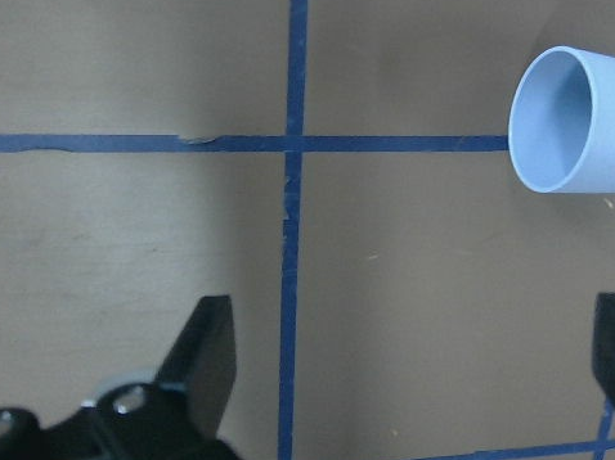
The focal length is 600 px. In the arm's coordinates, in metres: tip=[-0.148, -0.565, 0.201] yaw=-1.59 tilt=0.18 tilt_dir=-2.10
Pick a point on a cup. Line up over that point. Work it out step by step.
Cup: pixel (600, 123)
Going straight down, the gripper lands at: (342, 132)
Error right in the image ~ 0.119 m
Error up in the image ~ 0.015 m
Image right, in the arm's axes = (cos(yaw), sin(yaw)) = (cos(-1.59), sin(-1.59)) = (-0.019, -1.000)
Image up, in the arm's axes = (-sin(yaw), cos(yaw)) = (1.000, -0.019)
Move = error right * image right + error up * image up = 0.119 * (-0.019, -1.000) + 0.015 * (1.000, -0.019) = (0.013, -0.119) m
Goal = tip + move = (-0.148, -0.565) + (0.013, -0.119) = (-0.135, -0.684) m
Length of the move = sqrt(0.013**2 + (-0.119)**2) = 0.120 m
Lined up to begin with (within 0.02 m)? 0.120 >= 0.02, so no
